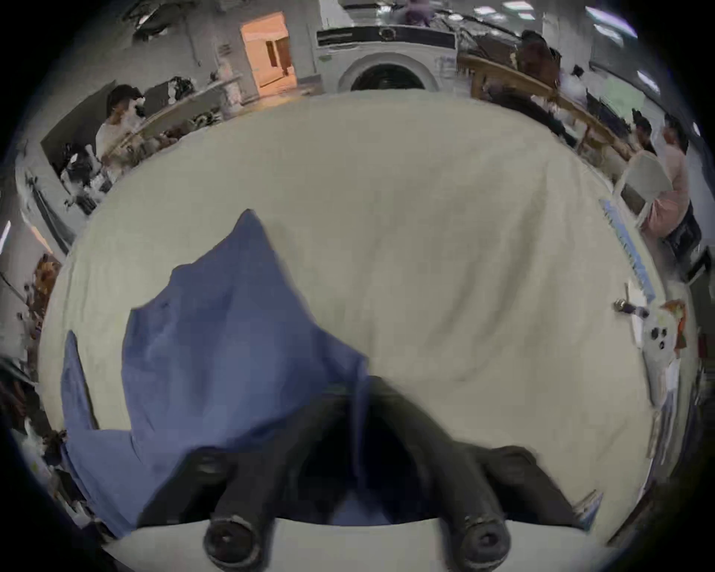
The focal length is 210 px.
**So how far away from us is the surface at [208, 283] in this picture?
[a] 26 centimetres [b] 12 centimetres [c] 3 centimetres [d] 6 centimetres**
b

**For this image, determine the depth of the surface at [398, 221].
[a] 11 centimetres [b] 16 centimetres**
b

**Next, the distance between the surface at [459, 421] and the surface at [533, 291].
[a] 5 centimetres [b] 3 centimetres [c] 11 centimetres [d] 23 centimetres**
c

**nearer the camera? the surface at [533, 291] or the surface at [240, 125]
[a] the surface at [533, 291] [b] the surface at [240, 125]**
a

